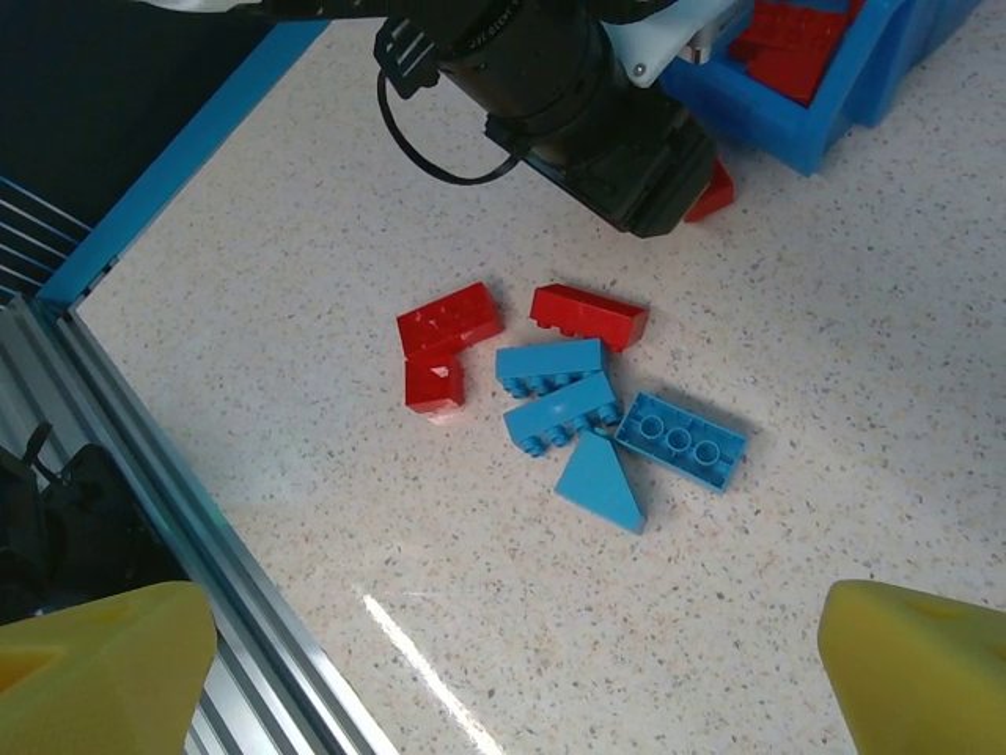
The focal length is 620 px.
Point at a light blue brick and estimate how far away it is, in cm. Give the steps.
Pixel: (682, 441)
Opposite edges: (627, 414), (734, 466)
Size in pixels = √((734 - 627)² + (466 - 414)²) = 119 px
Real size ≈ 6.3 cm
Distance from the camera = focal length × real size / size in pixels = 620 × 6.3 / 119 = 32.8 cm
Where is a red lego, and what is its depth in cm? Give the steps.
Pixel: (582, 313)
Opposite edges: (582, 336), (594, 295)
Size in pixels = √((594 - 582)² + (336 - 295)²) = 43 px
Real size ≈ 2.7 cm
Distance from the camera = focal length × real size / size in pixels = 620 × 2.7 / 43 = 38.9 cm
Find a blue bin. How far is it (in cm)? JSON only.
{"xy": [896, 32], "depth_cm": 29.8}
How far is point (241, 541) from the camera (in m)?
0.42
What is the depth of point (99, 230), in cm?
59.8
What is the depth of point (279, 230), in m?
0.51
